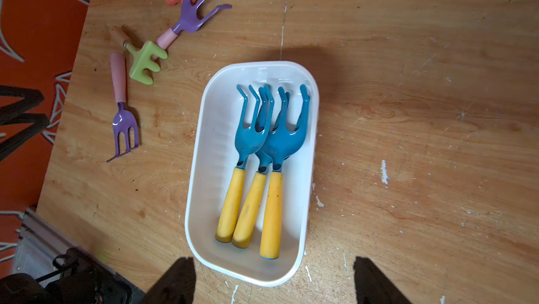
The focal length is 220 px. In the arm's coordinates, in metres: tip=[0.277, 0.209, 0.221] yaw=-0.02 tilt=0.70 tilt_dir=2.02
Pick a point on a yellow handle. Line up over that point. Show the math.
Yellow handle: at (272, 218)
Spot straight below the gripper: (335, 212)
Offset right in the picture ~ -0.074 m
Offset up in the picture ~ -0.006 m
Picture right, in the arm's axes = (cos(yaw), sin(yaw)) = (cos(-0.02), sin(-0.02)) = (1.000, -0.020)
Picture up, in the arm's axes = (-sin(yaw), cos(yaw)) = (0.020, 1.000)
Move = offset right * picture right + offset up * picture up = -0.074 * (1.000, -0.020) + (-0.006) * (0.020, 1.000) = (-0.074, -0.005) m
New position = tip + move = (0.277, 0.209) + (-0.074, -0.005) = (0.203, 0.204) m
Length of the move = sqrt((-0.074)**2 + (-0.005)**2) = 0.074 m
Lined up already (within 0.02 m)? 0.074 >= 0.02, so no
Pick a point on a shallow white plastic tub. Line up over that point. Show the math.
Shallow white plastic tub: at (240, 263)
Spot straight below the gripper: (335, 212)
Offset right in the picture ~ -0.114 m
Offset up in the picture ~ -0.059 m
Picture right, in the arm's axes = (cos(yaw), sin(yaw)) = (cos(-0.02), sin(-0.02)) = (1.000, -0.020)
Picture up, in the arm's axes = (-sin(yaw), cos(yaw)) = (0.020, 1.000)
Move = offset right * picture right + offset up * picture up = -0.114 * (1.000, -0.020) + (-0.059) * (0.020, 1.000) = (-0.115, -0.057) m
New position = tip + move = (0.277, 0.209) + (-0.115, -0.057) = (0.162, 0.152) m
Length of the move = sqrt((-0.115)**2 + (-0.057)**2) = 0.128 m
Lined up already (within 0.02 m)? 0.128 >= 0.02, so no
